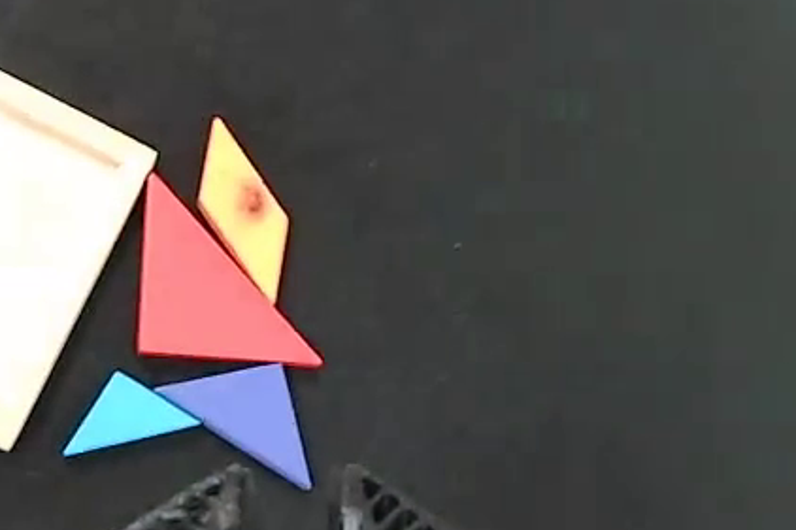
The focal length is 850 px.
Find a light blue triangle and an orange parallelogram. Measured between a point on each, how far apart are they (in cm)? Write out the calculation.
Light blue triangle: pixel (127, 415), depth ~ 29.6 cm
Orange parallelogram: pixel (244, 204), depth ~ 32.0 cm
Difference in the image plane ~ 8.6 cm
Depth difference = 32.0 - 29.6 = 2.4 cm
Total distance = sqrt(difference in the image plane**2 + depth difference**2) = sqrt(8.6**2 + 2.4**2) = 8.9 cm
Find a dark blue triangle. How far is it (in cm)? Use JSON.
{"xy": [246, 412], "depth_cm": 30.9}
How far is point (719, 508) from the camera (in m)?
0.369
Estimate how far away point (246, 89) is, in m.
0.330
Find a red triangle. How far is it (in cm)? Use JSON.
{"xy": [197, 287], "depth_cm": 31.1}
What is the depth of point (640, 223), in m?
0.377
